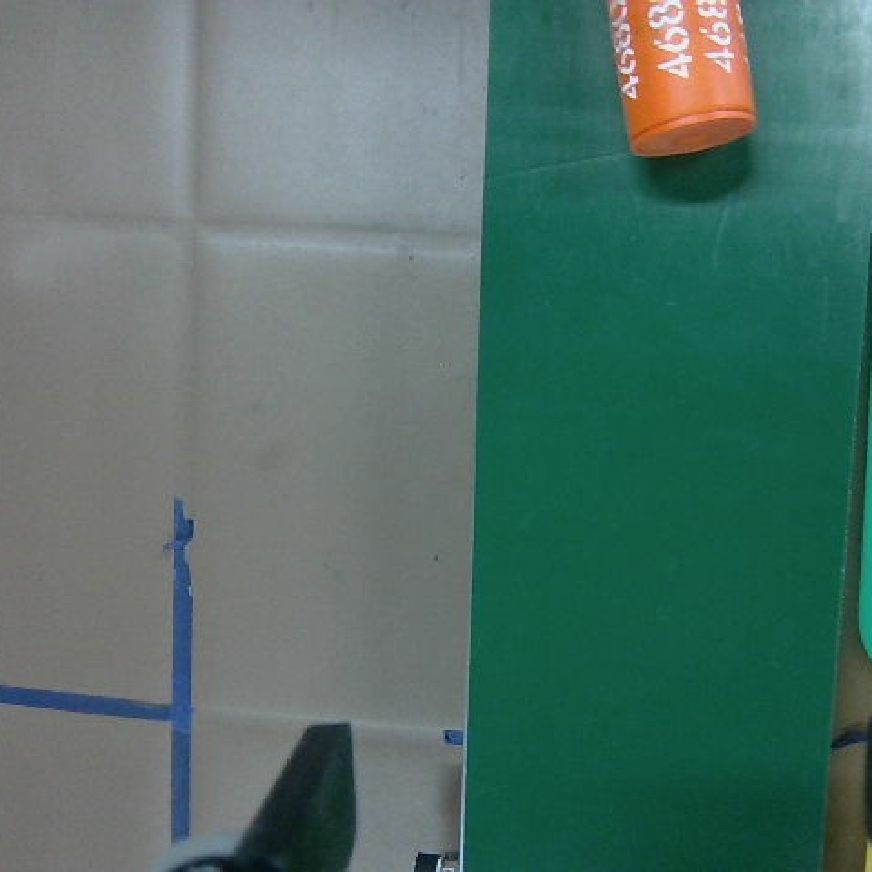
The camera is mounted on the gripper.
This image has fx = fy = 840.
I can touch the orange cylinder with my fingertips by moving 34 mm right, 172 mm up and 138 mm forward.
